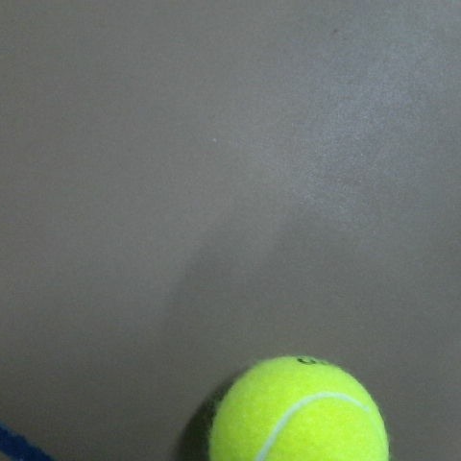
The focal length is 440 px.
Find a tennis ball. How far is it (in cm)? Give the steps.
Pixel: (295, 408)
Opposite edges: (217, 408), (377, 408)
Apparent span = 377 − 217 = 160 px
Actual span ≈ 6.1 cm
Depth = focal length × actual span / apparent span = 440 × 6.1 / 160 = 16.8 cm
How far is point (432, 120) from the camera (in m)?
0.234
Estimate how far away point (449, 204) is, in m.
0.231
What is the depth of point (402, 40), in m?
0.236
